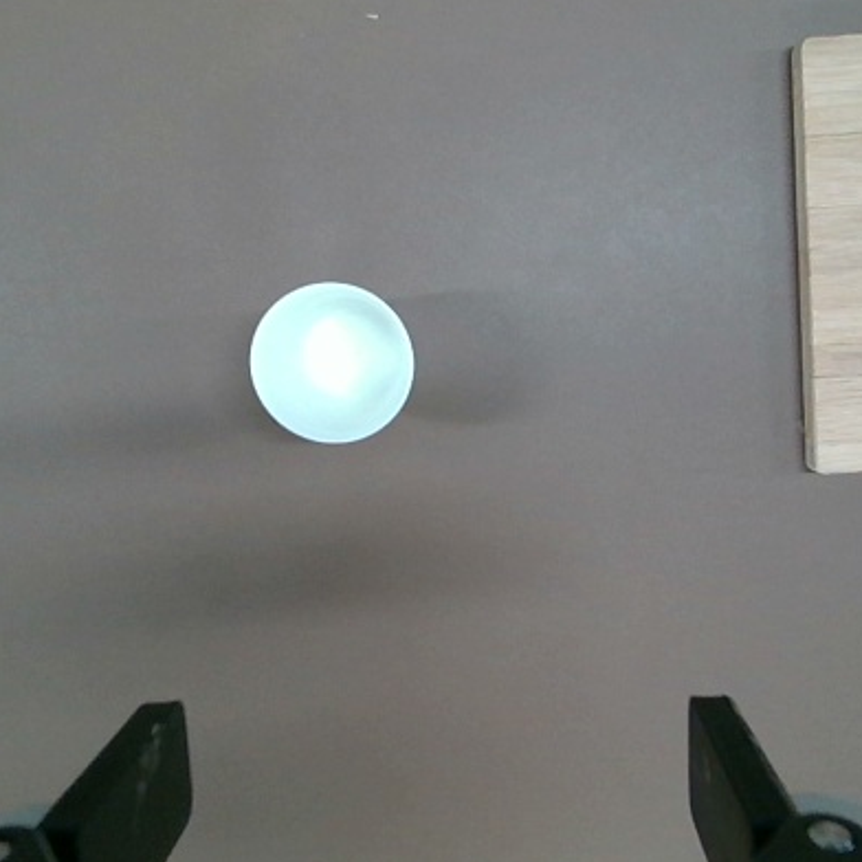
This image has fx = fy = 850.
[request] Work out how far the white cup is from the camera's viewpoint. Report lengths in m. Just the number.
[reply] 0.438
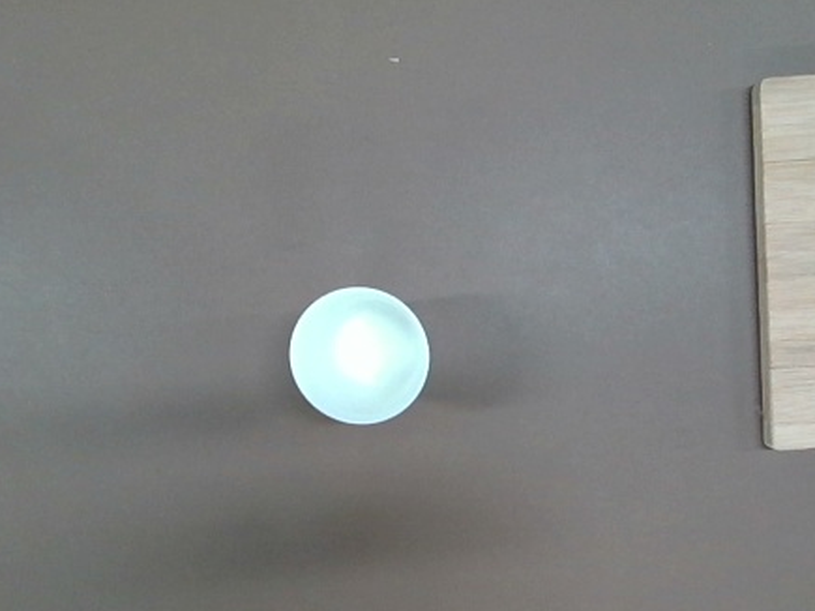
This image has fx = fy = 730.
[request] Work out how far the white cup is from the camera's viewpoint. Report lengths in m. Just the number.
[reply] 0.437
